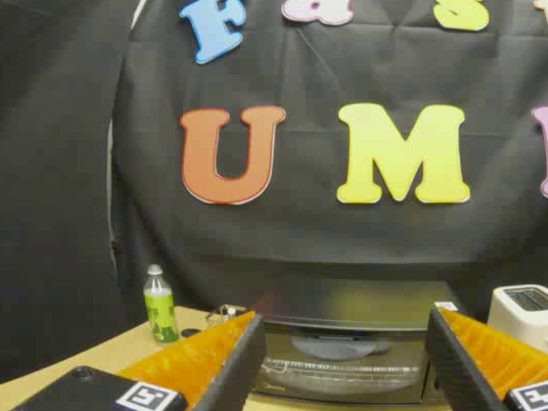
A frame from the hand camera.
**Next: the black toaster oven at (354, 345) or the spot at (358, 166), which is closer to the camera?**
The black toaster oven at (354, 345).

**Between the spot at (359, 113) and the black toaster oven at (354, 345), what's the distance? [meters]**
About 0.665 meters.

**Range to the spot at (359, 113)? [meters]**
About 0.816 meters.

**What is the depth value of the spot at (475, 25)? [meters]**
About 0.708 meters.

